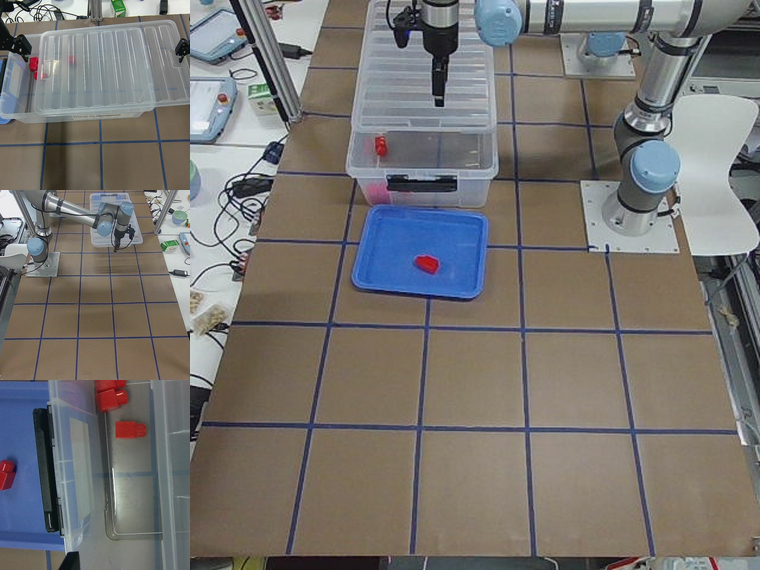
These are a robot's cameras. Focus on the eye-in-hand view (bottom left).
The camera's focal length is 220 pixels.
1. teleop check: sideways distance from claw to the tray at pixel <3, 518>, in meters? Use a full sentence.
The arm's lateral step to align the jaws with the tray at pixel <3, 518> is 0.286m left.
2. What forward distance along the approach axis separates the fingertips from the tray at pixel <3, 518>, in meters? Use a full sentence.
The approach-axis offset between the TCP and the tray at pixel <3, 518> is 0.310m.
